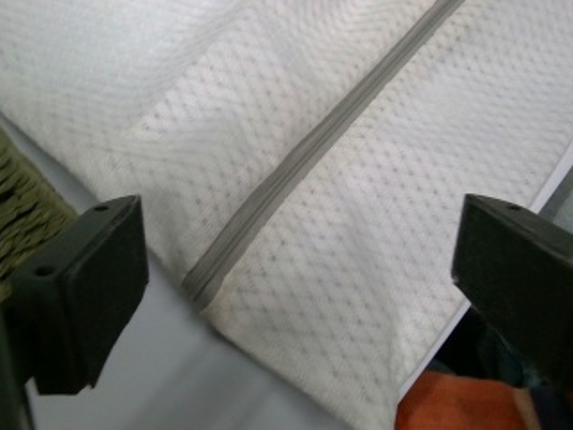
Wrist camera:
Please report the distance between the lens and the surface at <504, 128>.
The depth is 190 millimeters.
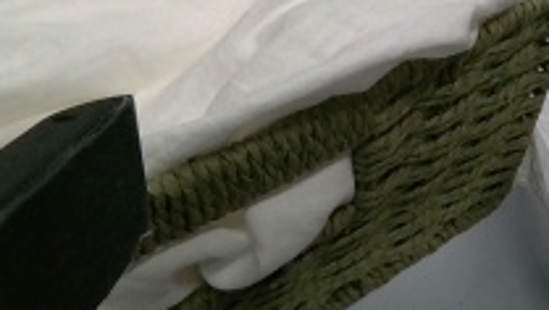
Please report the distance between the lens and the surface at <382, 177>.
The depth is 172 millimeters.
